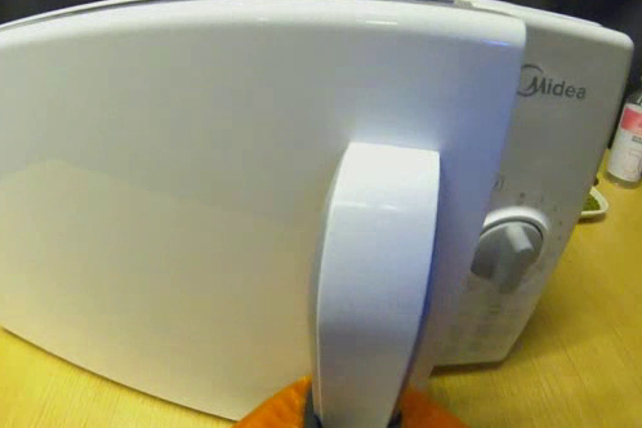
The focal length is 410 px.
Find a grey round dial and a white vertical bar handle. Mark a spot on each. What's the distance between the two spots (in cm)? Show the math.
Grey round dial: at (511, 241), depth ≈ 16.1 cm
White vertical bar handle: at (375, 291), depth ≈ 6.8 cm
Difference across the image ≈ 6.2 cm
Depth difference = 16.1 - 6.8 = 9.3 cm
Total distance = sqrt(difference across the image^2 + depth difference^2) = sqrt(6.2^2 + 9.3^2) = 11.2 cm
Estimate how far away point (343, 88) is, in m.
0.074
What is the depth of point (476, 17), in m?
0.067
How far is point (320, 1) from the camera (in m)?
0.068
